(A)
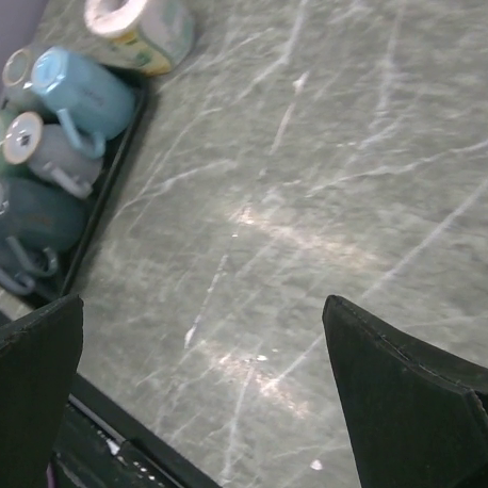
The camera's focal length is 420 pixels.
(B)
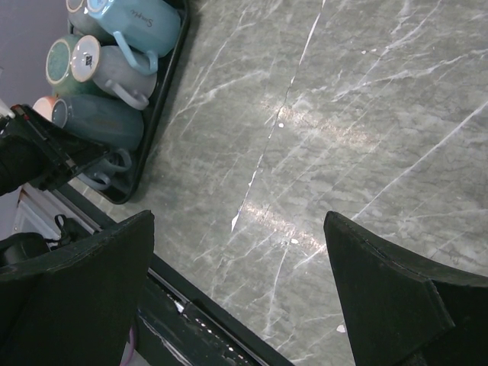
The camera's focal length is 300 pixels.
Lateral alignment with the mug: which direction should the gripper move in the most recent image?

left

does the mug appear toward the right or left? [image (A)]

left

